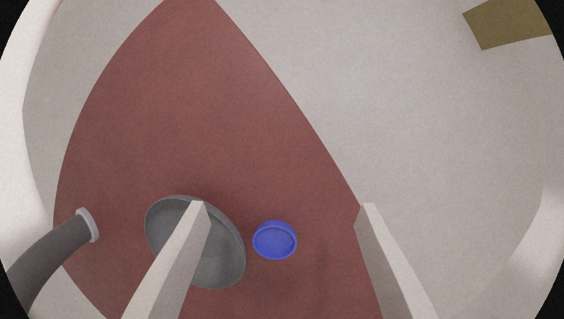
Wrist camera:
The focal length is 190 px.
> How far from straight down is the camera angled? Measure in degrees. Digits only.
11
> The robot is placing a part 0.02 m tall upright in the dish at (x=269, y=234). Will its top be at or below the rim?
nope
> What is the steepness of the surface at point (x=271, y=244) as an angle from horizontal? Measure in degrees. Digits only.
0
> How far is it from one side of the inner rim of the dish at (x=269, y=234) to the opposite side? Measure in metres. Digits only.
0.05
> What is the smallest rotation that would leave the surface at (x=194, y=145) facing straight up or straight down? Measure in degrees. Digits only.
0
